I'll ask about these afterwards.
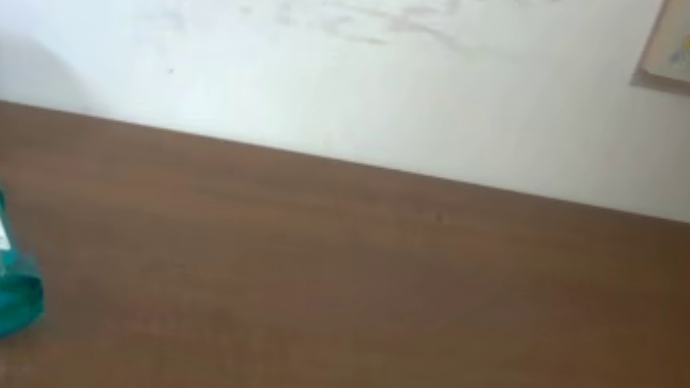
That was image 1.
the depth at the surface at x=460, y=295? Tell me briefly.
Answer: 0.467 m.
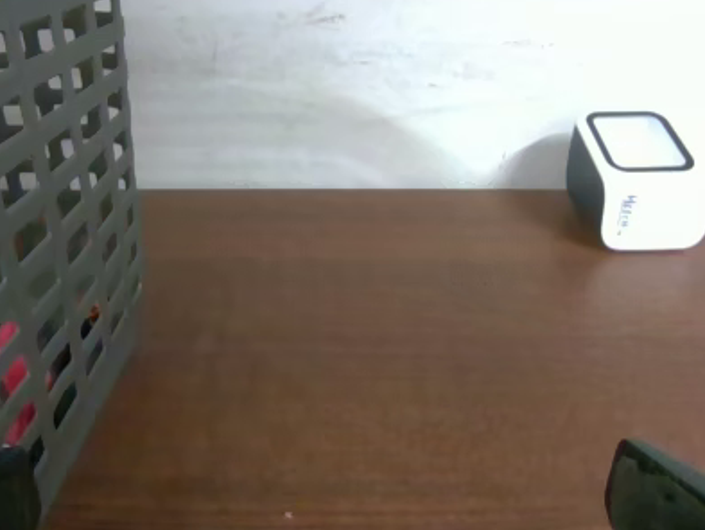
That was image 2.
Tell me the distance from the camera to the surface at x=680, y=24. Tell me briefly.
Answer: Depth: 0.551 m.
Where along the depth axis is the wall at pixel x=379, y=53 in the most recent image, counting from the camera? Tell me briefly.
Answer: 0.568 m, roughly.
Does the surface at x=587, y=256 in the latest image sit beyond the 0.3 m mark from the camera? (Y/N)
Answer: Y
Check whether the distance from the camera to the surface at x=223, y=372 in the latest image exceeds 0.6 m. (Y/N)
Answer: N
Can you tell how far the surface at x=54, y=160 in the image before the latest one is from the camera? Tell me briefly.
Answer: Close to 0.524 m.
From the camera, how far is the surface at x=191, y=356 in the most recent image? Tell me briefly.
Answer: It's 0.383 m away.
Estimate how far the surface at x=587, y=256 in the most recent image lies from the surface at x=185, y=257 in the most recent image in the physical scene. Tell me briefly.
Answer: I get 0.344 m.
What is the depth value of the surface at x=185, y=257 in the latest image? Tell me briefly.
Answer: About 0.499 m from the camera.
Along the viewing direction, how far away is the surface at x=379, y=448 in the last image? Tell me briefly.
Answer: The depth is 0.318 m.
